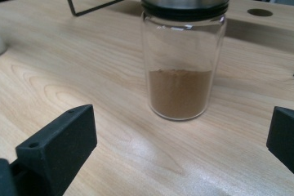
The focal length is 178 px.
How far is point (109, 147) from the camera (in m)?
0.114
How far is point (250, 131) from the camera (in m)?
0.120
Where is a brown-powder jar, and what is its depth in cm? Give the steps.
Pixel: (181, 69)
Endpoints: (144, 60), (217, 60)
Size in the image = 217 - 144 = 73 px
Actual size ≈ 4.4 cm
Depth = focal length * actual size / size in the image = 178 * 4.4 / 73 = 10.7 cm
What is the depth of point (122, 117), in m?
0.132
